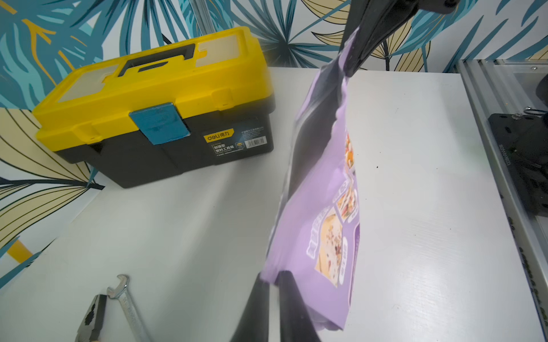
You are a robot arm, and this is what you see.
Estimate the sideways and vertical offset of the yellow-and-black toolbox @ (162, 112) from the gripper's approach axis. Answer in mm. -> 164 millimeters to the left, then 32 millimeters up
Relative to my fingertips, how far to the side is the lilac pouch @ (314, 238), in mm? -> 24 millimeters to the right
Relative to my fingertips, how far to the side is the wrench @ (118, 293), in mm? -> 227 millimeters to the left
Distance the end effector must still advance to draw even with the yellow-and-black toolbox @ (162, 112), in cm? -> 22.6 centimeters
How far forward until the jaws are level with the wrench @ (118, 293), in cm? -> 11.1 centimeters
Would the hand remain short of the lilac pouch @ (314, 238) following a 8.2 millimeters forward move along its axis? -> yes
